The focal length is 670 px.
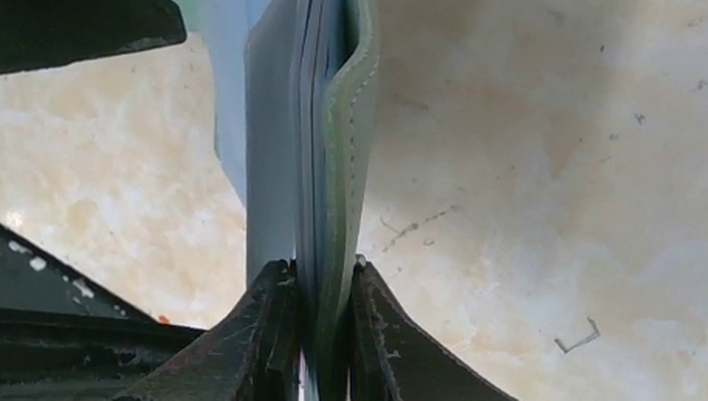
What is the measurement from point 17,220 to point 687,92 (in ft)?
1.000

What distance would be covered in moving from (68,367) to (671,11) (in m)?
0.171

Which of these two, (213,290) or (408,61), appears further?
(213,290)

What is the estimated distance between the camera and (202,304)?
0.290m

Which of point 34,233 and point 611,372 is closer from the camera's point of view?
point 611,372

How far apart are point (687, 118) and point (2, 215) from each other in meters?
0.315

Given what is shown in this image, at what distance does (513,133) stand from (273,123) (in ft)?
0.300

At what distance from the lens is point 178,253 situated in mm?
288

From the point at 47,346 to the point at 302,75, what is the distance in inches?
2.69

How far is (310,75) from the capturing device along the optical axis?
13.2cm

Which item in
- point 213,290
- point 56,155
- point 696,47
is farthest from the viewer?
point 56,155

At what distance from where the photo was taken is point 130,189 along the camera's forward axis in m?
0.292

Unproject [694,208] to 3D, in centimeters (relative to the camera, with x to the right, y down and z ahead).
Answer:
(9.7, 0.2, 19.2)

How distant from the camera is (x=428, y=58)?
0.215 metres

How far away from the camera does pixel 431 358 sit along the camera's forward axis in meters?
0.090

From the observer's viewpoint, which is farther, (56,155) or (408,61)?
(56,155)

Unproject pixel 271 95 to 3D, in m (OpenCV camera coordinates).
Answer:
(-0.019, -0.024, 0.150)

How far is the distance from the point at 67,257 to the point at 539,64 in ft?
0.793

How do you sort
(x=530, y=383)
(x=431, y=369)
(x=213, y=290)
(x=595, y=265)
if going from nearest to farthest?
1. (x=431, y=369)
2. (x=595, y=265)
3. (x=530, y=383)
4. (x=213, y=290)

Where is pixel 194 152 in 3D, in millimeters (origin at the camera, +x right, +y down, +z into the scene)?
(-65, -20, 270)

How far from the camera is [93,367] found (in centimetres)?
10.2

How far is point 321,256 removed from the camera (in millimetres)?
116

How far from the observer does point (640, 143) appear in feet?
0.634
